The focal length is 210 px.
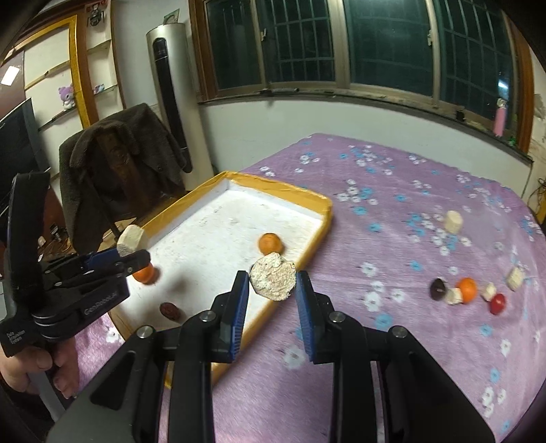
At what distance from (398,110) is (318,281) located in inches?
46.35

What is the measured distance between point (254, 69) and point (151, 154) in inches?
46.13

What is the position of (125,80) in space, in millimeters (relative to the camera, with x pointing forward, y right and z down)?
(1122, -1225, -1218)

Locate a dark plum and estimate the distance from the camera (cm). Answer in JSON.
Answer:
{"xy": [438, 288], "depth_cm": 18.3}

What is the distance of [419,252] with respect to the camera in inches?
9.77

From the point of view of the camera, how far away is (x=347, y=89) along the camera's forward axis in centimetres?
108.8

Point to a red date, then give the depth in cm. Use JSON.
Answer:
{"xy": [169, 310], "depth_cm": 20.4}

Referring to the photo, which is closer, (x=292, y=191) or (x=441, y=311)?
(x=441, y=311)

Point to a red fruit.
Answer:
(497, 303)

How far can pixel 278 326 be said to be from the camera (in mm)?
203

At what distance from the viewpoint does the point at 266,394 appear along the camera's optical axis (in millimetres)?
146

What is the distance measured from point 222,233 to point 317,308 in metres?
0.258

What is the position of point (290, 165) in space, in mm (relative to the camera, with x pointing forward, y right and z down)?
(496, 49, -145)

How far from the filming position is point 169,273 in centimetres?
26.2

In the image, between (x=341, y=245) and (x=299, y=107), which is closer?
(x=341, y=245)

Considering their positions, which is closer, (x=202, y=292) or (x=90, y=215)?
(x=202, y=292)

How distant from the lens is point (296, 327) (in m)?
0.199

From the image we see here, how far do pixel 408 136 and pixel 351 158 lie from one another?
842 millimetres

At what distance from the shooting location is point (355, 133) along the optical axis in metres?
1.148

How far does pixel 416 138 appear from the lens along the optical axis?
91.9 cm
